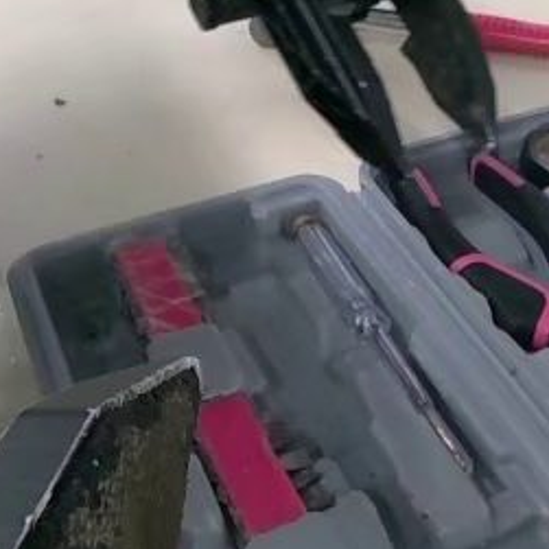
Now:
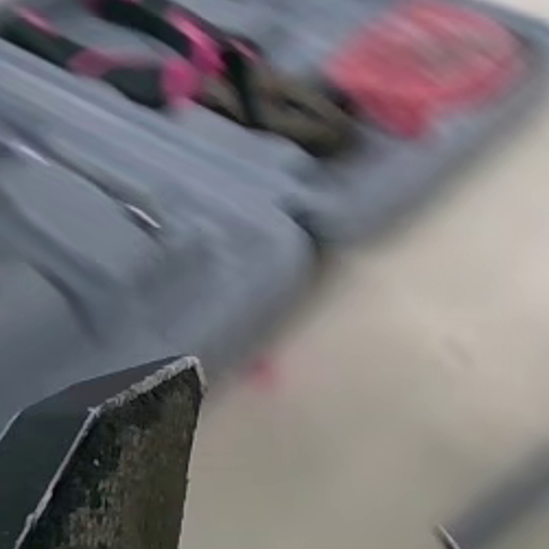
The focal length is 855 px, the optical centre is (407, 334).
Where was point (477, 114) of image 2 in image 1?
out of view
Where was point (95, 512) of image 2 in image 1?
on the gripper
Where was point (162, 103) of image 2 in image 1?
[522, 334]
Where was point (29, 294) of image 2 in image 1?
[360, 529]
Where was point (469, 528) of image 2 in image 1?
out of view
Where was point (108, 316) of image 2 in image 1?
out of view
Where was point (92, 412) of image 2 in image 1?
on the gripper
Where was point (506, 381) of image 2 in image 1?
out of view
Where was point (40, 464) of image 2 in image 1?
on the gripper
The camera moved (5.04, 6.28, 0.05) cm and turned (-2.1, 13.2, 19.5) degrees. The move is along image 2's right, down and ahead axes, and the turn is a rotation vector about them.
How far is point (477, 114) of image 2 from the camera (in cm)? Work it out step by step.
Match in image 1: out of view, so can't triangulate
Estimated depth ≈ 26.2 cm
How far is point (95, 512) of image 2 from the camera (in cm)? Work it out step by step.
Match in image 1: it moves with the camera, so can't triangulate
Estimated depth ≈ 7.0 cm
